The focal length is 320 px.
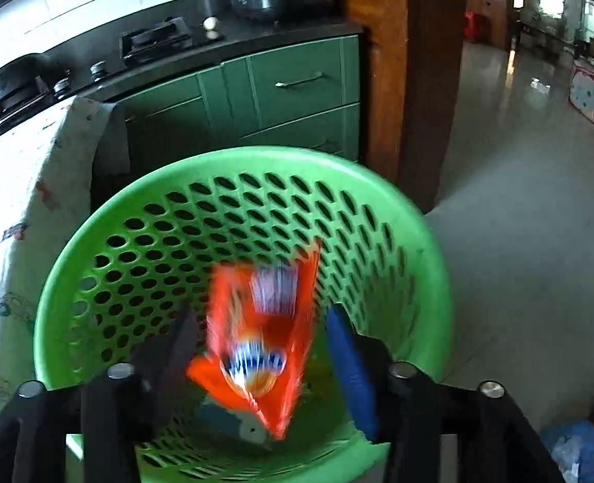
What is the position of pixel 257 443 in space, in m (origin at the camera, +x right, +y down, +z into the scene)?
(-0.028, 0.168, 0.225)

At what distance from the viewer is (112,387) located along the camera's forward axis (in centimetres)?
6.3

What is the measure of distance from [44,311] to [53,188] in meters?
0.196

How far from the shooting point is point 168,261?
0.292m

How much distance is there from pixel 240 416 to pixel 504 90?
318.5cm

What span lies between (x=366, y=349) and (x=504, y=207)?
1.527 meters

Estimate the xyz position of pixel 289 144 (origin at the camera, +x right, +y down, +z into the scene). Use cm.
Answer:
(-1.7, -26.7, 84.9)

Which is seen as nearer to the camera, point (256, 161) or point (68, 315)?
point (68, 315)

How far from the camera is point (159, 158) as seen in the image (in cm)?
68.9

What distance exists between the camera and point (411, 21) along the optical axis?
613mm

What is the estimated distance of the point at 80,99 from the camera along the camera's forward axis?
1.516ft

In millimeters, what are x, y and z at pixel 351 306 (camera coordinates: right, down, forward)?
(55, 65, 310)

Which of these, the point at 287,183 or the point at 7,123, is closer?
the point at 287,183

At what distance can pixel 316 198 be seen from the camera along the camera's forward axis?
0.271 m

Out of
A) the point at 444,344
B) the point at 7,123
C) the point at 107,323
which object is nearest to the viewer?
the point at 444,344

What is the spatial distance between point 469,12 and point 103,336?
16.367ft

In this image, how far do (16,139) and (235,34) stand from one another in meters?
0.562

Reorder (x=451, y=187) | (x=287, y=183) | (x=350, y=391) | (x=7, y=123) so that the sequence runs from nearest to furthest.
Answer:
1. (x=350, y=391)
2. (x=287, y=183)
3. (x=7, y=123)
4. (x=451, y=187)

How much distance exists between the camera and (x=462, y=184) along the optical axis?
1374 mm

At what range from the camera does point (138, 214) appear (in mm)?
251

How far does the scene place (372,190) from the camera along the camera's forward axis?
0.228 meters

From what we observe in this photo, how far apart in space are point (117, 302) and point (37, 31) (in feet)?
3.644

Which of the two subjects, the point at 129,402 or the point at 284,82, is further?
the point at 284,82
